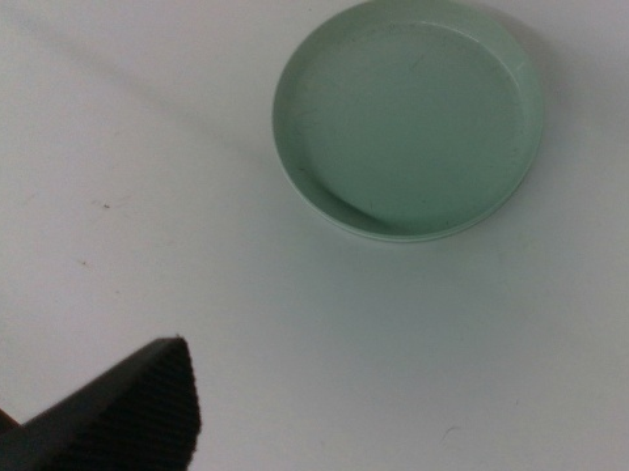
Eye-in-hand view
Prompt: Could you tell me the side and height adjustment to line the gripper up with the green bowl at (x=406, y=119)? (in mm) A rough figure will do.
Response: left by 6mm, up by 5mm

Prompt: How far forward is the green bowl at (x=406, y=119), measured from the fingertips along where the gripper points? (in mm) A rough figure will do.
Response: 329mm

